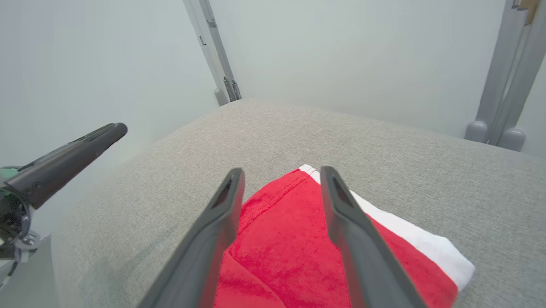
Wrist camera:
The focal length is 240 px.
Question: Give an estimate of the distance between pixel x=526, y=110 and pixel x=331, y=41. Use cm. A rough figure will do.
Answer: 47 cm

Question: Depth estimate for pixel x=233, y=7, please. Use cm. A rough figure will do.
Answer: 90 cm

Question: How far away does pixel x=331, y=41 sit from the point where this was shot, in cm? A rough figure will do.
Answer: 69 cm

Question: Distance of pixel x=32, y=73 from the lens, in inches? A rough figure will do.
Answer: 26 in

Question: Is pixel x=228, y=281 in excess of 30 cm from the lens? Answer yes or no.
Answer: no

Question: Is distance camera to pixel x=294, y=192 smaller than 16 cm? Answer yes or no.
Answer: no

